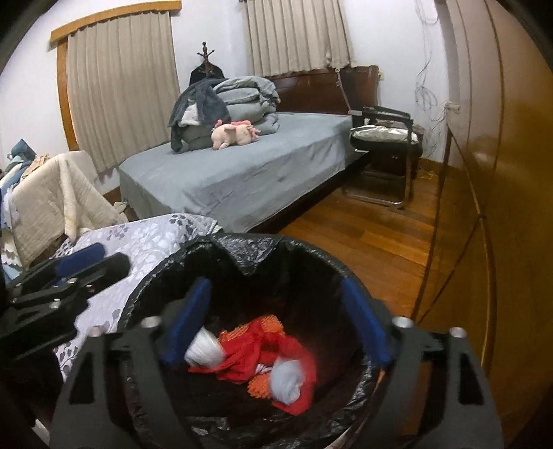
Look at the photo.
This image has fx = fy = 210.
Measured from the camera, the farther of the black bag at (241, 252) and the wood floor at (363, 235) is the wood floor.
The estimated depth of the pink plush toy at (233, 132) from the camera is 119 cm.
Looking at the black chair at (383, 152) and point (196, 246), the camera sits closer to point (196, 246).
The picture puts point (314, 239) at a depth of 114 cm.
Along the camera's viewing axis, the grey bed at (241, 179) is 90 cm out.
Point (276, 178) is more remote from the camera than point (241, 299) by 69 cm.
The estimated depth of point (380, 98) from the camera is 169 cm.
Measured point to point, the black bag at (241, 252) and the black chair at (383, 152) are 120 cm apart.
